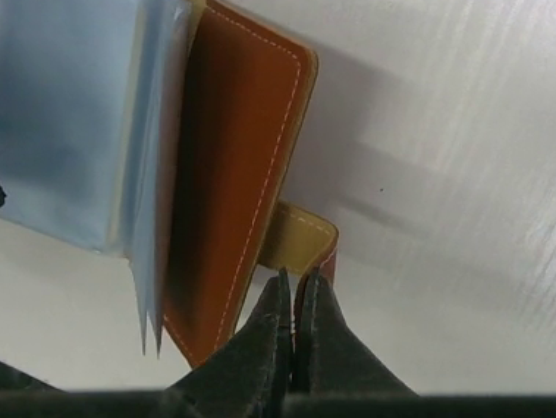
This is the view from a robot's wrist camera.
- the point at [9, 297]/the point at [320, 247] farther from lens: the point at [9, 297]
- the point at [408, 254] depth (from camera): 7.7 inches
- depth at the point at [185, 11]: 7.0 inches
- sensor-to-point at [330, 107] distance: 7.4 inches
